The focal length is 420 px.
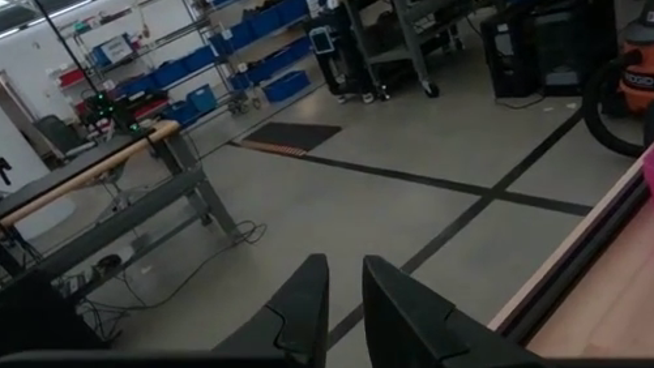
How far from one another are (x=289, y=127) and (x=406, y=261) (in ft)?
9.108

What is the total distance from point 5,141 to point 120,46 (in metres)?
1.546

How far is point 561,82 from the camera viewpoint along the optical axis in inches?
102.97

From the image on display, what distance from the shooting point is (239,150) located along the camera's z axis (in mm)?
4372

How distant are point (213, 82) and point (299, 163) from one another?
2387mm

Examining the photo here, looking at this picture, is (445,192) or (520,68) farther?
(520,68)

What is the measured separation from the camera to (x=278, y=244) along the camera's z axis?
2.458 meters

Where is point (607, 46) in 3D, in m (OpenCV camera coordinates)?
(1.613, -0.791, 2.494)

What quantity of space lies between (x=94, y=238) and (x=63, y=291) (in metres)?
0.327

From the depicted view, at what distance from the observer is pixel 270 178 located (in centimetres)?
341.2

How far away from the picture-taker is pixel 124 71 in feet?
15.369

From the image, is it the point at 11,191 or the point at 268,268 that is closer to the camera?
the point at 268,268

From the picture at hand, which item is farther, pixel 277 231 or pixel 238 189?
pixel 238 189

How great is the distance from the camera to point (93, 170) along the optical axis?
2.151 metres

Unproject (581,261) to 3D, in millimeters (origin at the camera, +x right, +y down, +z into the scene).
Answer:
(246, 75, 408)

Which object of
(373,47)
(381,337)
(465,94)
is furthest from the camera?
(373,47)

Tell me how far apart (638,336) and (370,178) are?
2409mm

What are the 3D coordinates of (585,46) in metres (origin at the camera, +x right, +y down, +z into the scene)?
(1.444, -0.769, 2.423)

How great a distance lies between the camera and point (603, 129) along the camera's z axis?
75.24 inches

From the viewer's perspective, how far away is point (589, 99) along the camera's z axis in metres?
1.932

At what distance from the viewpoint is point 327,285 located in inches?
3.54

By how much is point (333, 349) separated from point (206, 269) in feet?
3.956

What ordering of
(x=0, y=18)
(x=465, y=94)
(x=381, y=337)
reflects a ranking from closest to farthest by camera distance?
(x=381, y=337)
(x=465, y=94)
(x=0, y=18)
